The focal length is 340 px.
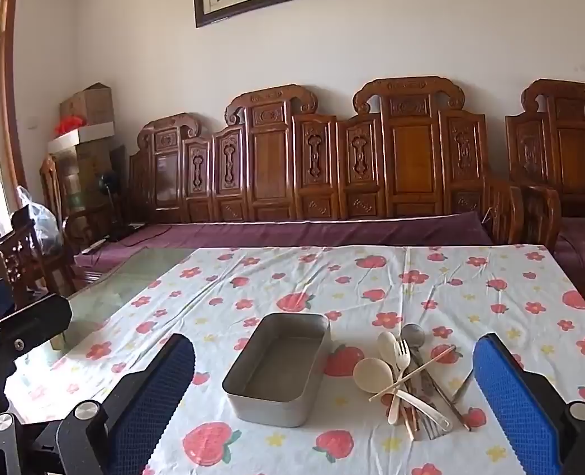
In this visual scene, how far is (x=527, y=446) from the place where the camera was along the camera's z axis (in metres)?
0.062

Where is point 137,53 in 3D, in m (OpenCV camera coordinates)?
(-1.061, -1.203, 1.888)

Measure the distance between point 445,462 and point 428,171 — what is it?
4.347 feet

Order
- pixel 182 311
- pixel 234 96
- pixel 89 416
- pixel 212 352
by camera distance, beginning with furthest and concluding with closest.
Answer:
pixel 234 96 > pixel 182 311 > pixel 212 352 > pixel 89 416

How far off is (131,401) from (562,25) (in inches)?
75.46

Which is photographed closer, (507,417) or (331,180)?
(507,417)

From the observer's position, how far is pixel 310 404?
43.7 centimetres

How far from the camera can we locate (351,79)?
59.80 inches

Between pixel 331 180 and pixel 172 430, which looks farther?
pixel 331 180

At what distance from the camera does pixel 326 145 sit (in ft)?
5.241

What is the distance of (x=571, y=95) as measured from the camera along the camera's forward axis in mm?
1091

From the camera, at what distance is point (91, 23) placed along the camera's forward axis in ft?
6.391

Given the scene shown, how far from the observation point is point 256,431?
416mm

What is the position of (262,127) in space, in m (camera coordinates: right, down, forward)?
(-0.163, -0.564, 1.704)

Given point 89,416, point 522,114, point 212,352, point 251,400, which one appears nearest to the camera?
point 89,416

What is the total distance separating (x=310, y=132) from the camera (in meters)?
1.616

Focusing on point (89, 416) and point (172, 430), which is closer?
point (89, 416)

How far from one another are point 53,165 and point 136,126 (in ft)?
2.039

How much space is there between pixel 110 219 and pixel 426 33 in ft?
6.618

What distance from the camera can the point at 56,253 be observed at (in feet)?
5.591

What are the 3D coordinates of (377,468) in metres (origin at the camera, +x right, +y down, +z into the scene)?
(0.092, 0.271, 0.329)

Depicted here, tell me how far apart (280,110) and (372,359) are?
4.716 feet

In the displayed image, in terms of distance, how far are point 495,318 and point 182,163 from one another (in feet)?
5.980
